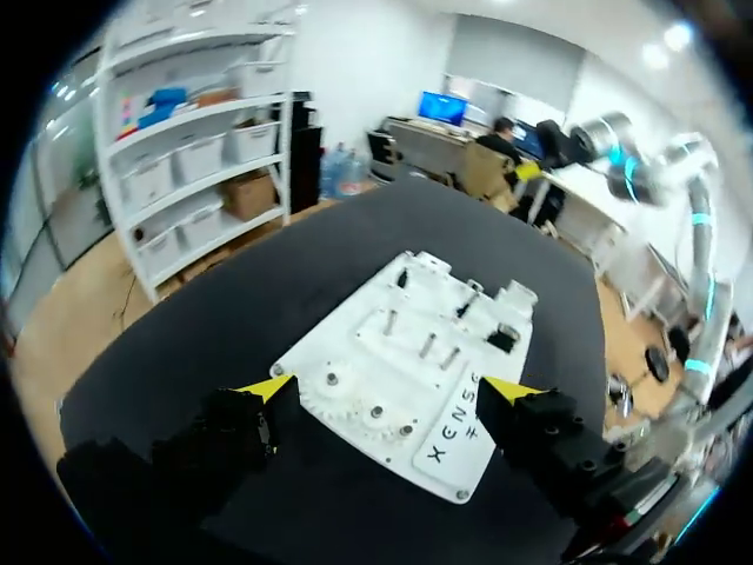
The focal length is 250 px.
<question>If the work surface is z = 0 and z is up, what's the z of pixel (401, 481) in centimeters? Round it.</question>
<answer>0</answer>
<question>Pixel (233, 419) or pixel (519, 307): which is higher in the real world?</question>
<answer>pixel (233, 419)</answer>
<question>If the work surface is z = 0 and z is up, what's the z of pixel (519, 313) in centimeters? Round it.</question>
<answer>3</answer>
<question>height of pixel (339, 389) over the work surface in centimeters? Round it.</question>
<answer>4</answer>
